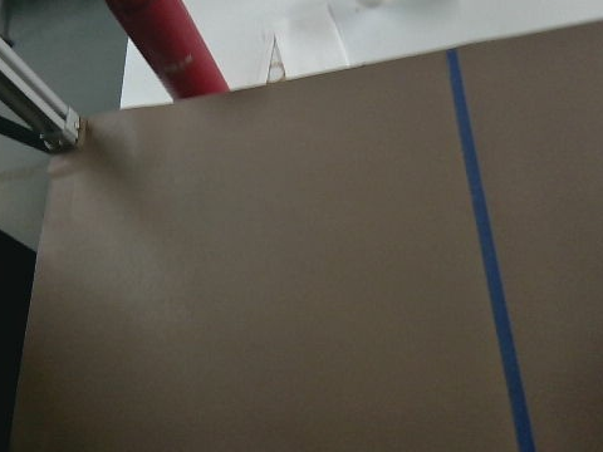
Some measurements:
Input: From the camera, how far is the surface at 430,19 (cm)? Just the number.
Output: 68.3
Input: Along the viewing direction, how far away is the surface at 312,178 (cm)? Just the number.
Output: 49.8
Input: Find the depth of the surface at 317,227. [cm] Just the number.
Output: 47.8
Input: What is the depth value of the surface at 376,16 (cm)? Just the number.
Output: 70.3
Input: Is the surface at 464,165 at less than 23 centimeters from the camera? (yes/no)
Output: no
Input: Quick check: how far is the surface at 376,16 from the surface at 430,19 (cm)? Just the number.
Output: 6.3
